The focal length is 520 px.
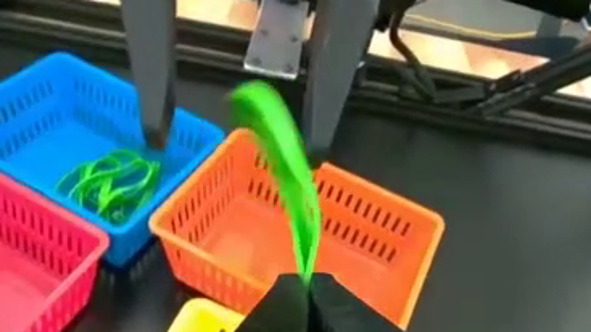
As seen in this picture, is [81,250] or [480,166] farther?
[480,166]

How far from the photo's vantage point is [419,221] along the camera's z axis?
340mm

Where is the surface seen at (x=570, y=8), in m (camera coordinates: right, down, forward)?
(0.355, -0.202, 0.715)

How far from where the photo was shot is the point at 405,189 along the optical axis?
0.437 metres

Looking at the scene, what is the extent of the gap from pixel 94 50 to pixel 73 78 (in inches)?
4.15

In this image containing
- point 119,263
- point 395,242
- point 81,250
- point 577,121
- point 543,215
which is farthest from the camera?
point 577,121

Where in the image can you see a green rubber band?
[285, 186]

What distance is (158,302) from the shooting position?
12.49 inches

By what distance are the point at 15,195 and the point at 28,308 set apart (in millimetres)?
67

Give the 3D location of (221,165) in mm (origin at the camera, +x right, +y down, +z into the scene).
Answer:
(-50, 0, 350)

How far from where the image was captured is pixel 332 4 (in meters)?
0.123

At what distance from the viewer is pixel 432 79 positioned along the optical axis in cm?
52.9

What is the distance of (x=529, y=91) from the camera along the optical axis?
0.486m

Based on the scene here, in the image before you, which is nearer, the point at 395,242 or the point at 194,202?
the point at 194,202

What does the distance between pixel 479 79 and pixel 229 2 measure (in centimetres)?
28.3

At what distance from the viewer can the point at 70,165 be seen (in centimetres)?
38.0

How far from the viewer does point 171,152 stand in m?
0.383
